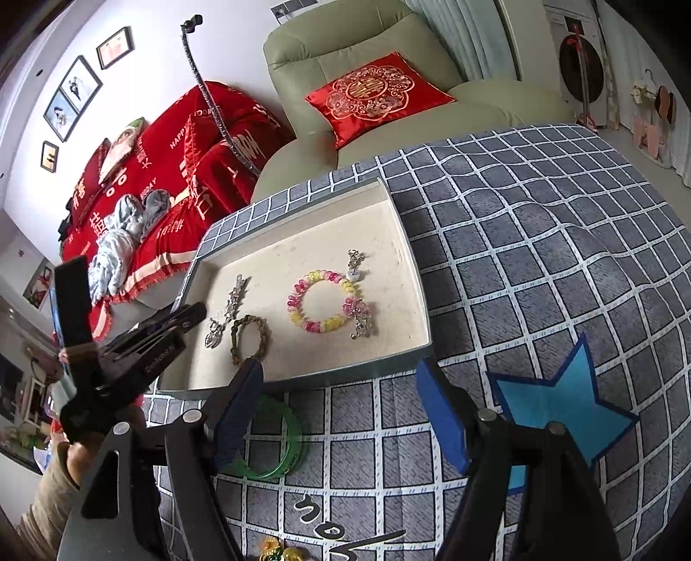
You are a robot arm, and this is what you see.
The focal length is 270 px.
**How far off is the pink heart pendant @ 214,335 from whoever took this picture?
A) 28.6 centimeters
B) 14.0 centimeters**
A) 28.6 centimeters

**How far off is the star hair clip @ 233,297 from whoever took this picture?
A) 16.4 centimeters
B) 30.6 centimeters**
B) 30.6 centimeters

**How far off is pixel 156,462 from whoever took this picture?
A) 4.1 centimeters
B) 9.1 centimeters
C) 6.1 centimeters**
C) 6.1 centimeters

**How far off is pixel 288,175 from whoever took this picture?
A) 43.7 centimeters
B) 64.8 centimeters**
B) 64.8 centimeters

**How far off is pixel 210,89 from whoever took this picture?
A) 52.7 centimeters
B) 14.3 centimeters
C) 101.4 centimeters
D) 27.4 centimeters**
C) 101.4 centimeters

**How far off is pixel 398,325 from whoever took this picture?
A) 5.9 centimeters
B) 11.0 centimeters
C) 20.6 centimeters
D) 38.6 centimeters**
C) 20.6 centimeters

